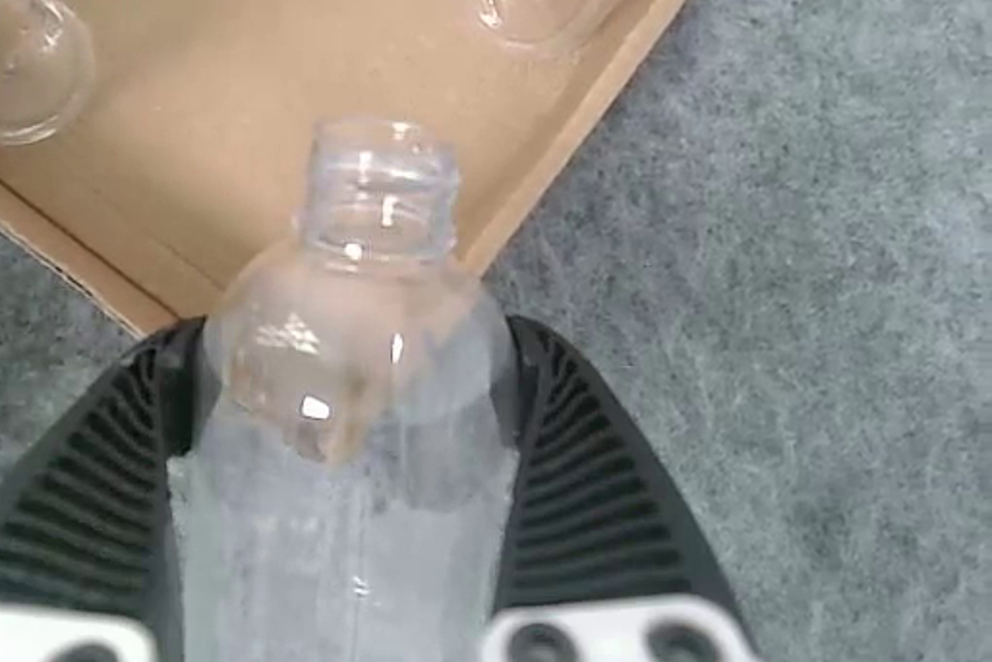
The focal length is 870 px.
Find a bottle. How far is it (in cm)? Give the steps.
Position in the image: (354, 465)
Endpoints: (200, 392), (515, 401)
Size in pixels = sqrt((515 - 200)^2 + (401 - 392)^2) = 315 px
True size ≈ 4.5 cm
Distance = focal length * true size / size in pixels = 870 * 4.5 / 315 = 12.4 cm
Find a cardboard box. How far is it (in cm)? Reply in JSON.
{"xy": [306, 16], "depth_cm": 22.2}
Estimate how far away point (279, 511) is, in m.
0.12
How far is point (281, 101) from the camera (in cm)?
21.8
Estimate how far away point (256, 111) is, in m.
0.22
